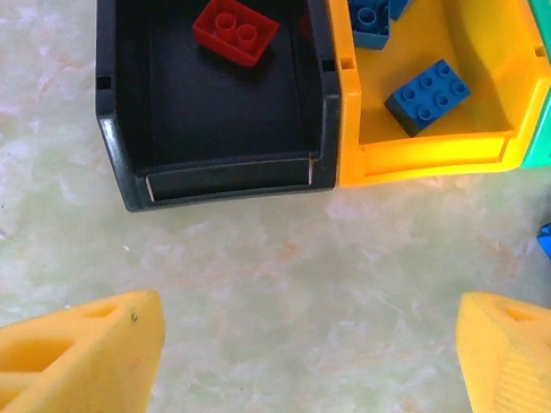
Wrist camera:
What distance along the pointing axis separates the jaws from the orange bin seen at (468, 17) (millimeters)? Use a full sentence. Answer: For the fingertips to be even with the orange bin seen at (468, 17), the arm must advance 245 mm.
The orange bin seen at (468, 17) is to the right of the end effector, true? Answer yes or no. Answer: yes
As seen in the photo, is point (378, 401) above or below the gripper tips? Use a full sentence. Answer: In the photo, point (378, 401) is below the gripper tips.
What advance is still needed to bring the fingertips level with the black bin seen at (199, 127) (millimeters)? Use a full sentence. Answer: The black bin seen at (199, 127) lies ahead of the gripper tips, along the gripper axis, by 191 mm.
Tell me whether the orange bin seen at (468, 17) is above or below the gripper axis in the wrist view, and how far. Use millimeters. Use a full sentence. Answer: Measured in the wrist cam image, the orange bin seen at (468, 17)'s vertical distance from the end effector's aim line is 1 mm up.
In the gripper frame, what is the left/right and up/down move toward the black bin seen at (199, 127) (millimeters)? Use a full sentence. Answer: The in-plane displacement from the gripper axis to the black bin seen at (199, 127) amounts to 74 mm left and 59 mm down.
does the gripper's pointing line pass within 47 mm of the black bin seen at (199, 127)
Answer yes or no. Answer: no
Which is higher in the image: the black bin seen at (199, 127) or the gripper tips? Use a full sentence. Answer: In the image, the black bin seen at (199, 127) appears higher than the gripper tips.
